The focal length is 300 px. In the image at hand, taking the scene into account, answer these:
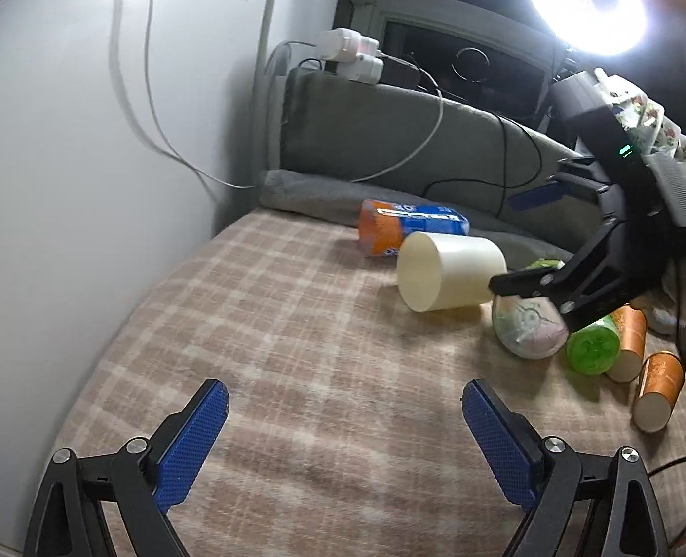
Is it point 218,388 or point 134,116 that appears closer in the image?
point 218,388

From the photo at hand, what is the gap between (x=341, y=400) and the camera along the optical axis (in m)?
0.194

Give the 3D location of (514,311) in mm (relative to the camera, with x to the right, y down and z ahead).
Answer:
(156, 28, 244)

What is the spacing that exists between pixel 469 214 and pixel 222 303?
1.113 ft

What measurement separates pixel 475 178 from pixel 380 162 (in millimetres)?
137

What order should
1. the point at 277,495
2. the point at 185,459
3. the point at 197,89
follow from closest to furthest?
the point at 185,459 < the point at 277,495 < the point at 197,89

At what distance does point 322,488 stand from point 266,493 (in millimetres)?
32

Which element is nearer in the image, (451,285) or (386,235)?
(451,285)

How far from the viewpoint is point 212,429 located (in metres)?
0.089

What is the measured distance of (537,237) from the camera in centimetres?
39.6

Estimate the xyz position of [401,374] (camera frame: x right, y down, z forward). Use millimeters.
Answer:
(44, 73, 220)

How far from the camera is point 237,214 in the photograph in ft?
1.553

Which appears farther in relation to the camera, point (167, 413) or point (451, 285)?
point (451, 285)

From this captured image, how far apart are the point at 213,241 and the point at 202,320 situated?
0.436 ft

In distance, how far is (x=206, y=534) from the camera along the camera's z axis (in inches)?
4.12

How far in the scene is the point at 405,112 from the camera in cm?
36.3

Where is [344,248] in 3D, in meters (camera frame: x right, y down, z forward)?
(0.002, -0.035, 0.357)

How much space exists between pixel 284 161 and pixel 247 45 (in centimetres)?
19.7

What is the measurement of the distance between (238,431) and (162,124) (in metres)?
0.296

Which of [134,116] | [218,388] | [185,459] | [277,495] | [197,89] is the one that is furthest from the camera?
[197,89]

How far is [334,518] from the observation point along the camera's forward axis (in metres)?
0.127

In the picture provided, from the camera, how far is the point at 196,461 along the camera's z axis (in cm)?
7.3

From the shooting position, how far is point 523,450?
0.061m
